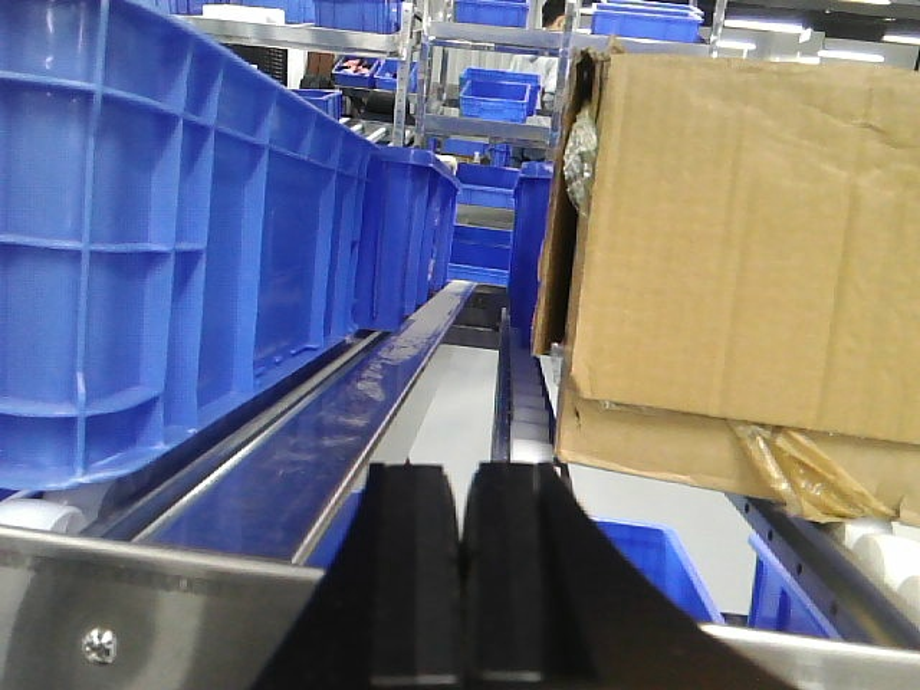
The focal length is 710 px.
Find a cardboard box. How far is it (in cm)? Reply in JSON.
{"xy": [748, 245], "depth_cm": 31.5}
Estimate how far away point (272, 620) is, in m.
0.198
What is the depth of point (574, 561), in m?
0.085
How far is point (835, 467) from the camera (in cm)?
32.0
